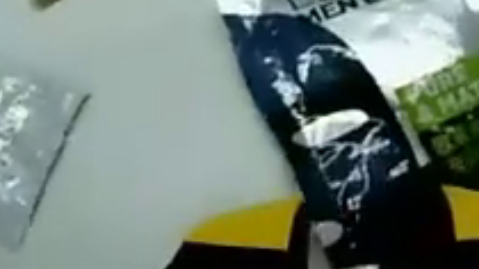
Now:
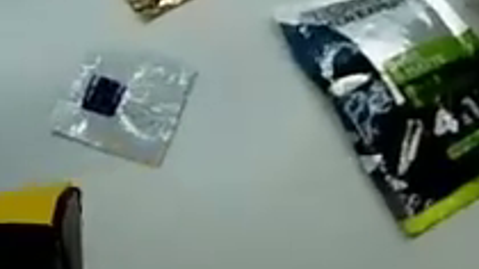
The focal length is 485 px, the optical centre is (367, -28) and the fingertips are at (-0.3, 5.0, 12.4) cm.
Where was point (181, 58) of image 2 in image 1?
[72, 70]
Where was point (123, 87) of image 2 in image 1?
out of view
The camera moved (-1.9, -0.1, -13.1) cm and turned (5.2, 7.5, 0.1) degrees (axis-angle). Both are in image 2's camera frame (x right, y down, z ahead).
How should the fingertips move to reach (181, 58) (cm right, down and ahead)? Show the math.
In image 1: (72, 70)
Lens distortion: too large to triangulate
Estimated depth: about 26.3 cm
Right of the camera: about -10.8 cm
Down from the camera: about 5.0 cm
From the fingertips = (right, down, depth) - fingertips = (-10.8, 5.0, 26.3) - (-0.3, 5.0, 12.4) = (-10.5, 0.0, 13.9) cm
Is that point where the fingertips would close? no
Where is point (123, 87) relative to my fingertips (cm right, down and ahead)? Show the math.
In image 1: out of view, so can't triangulate
Estimated depth: about 23.9 cm
Right of the camera: about -13.5 cm
Down from the camera: about 6.4 cm
From the fingertips = (right, down, depth) - fingertips = (-13.5, 6.4, 23.9) - (-0.3, 5.0, 12.4) = (-13.2, 1.4, 11.5) cm
Is that point where the fingertips would close? no
